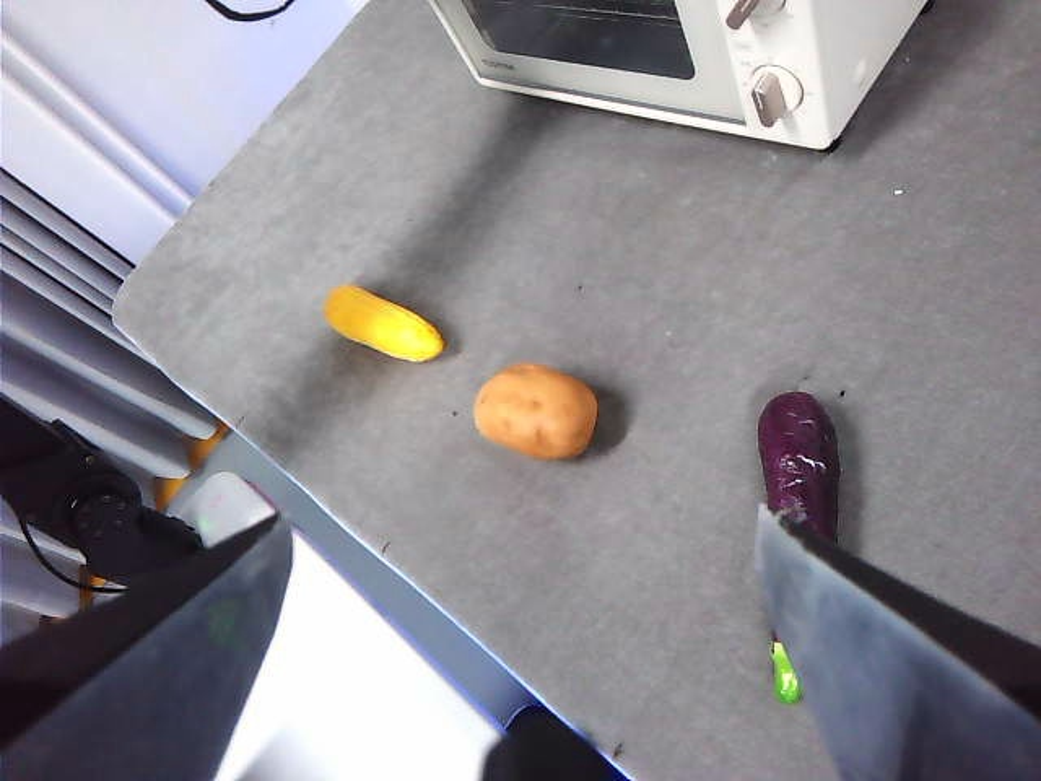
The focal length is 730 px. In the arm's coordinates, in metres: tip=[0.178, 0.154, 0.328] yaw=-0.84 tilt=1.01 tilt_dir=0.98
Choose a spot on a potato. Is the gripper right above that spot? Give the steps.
Potato: pixel (534, 412)
Going straight down, the gripper lands at: (746, 760)
Error right in the picture: about -0.097 m
Error up in the picture: about 0.199 m
Picture right, in the arm's axes = (cos(yaw), sin(yaw)) = (cos(-0.84), sin(-0.84)) = (0.667, -0.745)
Picture up, in the arm's axes = (-sin(yaw), cos(yaw)) = (0.745, 0.667)
Move = error right * picture right + error up * picture up = -0.097 * (0.667, -0.745) + 0.199 * (0.745, 0.667) = (0.084, 0.205) m
New position = tip + move = (0.178, 0.154) + (0.084, 0.205) = (0.262, 0.359) m
Distance to move = sqrt(0.084^2 + 0.205^2) = 0.222 m
Lined up (within 0.02 m)? 0.222 >= 0.02, so no
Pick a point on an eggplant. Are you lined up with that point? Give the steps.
Eggplant: pixel (799, 464)
Going straight down, the gripper lands at: (746, 760)
Error right in the picture: about 0.055 m
Error up in the picture: about 0.138 m
Picture right, in the arm's axes = (cos(yaw), sin(yaw)) = (cos(-0.84), sin(-0.84)) = (0.667, -0.745)
Picture up, in the arm's axes = (-sin(yaw), cos(yaw)) = (0.745, 0.667)
Move = error right * picture right + error up * picture up = 0.055 * (0.667, -0.745) + 0.138 * (0.745, 0.667) = (0.139, 0.051) m
New position = tip + move = (0.178, 0.154) + (0.139, 0.051) = (0.317, 0.205) m
Distance to move = sqrt(0.139^2 + 0.051^2) = 0.148 m
Lined up (within 0.02 m)? 0.148 >= 0.02, so no
